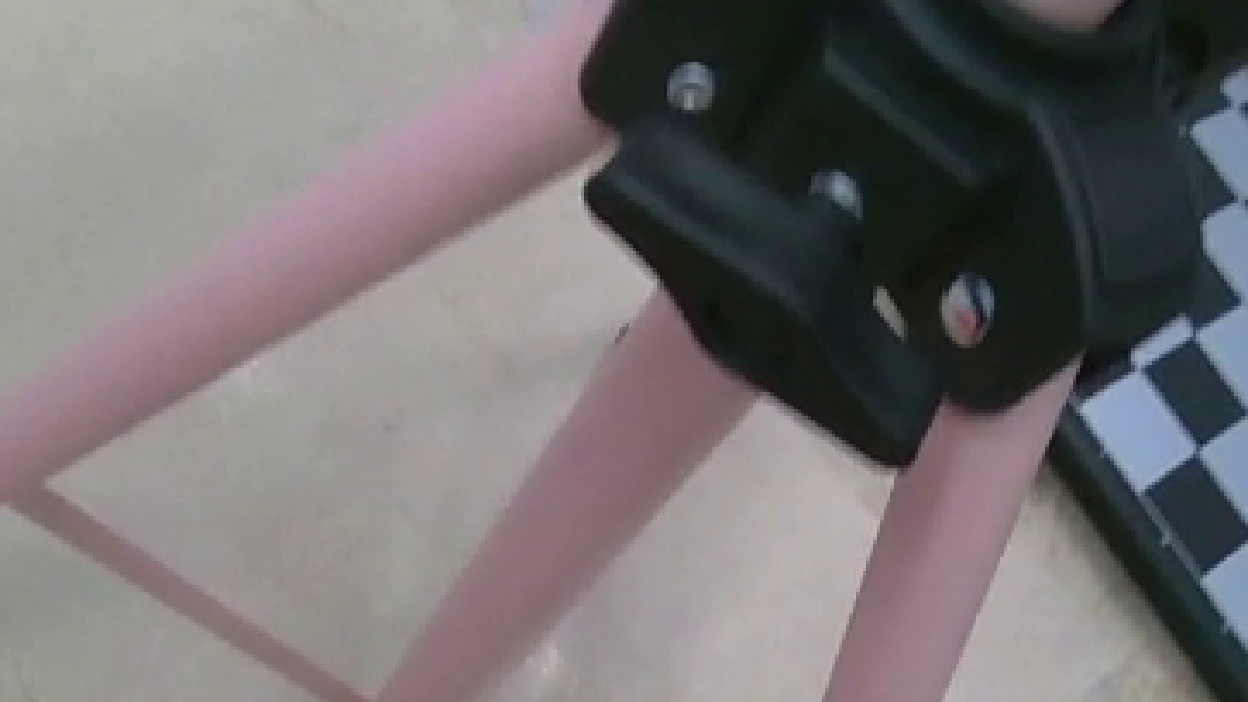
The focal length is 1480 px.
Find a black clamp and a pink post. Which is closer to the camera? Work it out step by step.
Black clamp: at (895, 180), depth ~ 12.7 cm
Pink post: at (458, 163), depth ~ 15.0 cm
Comparison: 12.7 < 15.0
Answer: black clamp
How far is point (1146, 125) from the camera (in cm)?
12.9
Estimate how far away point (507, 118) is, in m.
0.144
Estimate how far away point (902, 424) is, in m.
0.135
